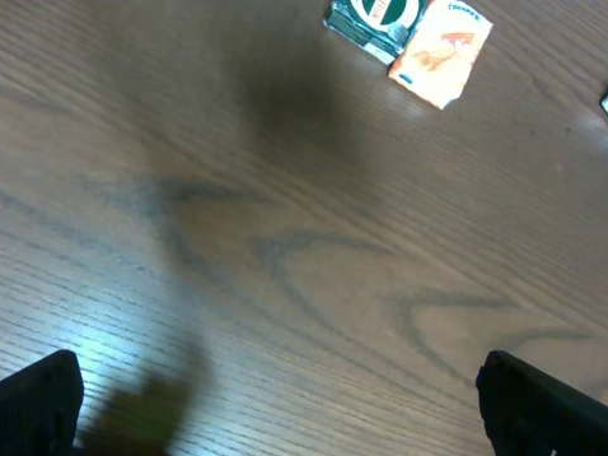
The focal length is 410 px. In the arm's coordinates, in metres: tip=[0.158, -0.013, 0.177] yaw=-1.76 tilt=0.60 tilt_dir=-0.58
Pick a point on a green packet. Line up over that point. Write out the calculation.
Green packet: pixel (373, 21)
Where the gripper would land: (204, 306)
Gap right in the picture ≈ 0.111 m
Gap up in the picture ≈ 0.198 m
Picture right, in the arm's axes = (cos(yaw), sin(yaw)) = (cos(-1.76), sin(-1.76)) = (-0.188, -0.982)
Picture up, in the arm's axes = (-sin(yaw), cos(yaw)) = (0.982, -0.188)
Move = gap right × picture right + gap up × picture up = 0.111 × (-0.188, -0.982) + 0.198 × (0.982, -0.188) = (0.174, -0.146) m
Goal = tip + move = (0.158, -0.013) + (0.174, -0.146) = (0.332, -0.159) m
Length of the move = √(0.174² + (-0.146)²) = 0.227 m
Lined up before moving (within 0.02 m)? 0.227 ≥ 0.02, so no
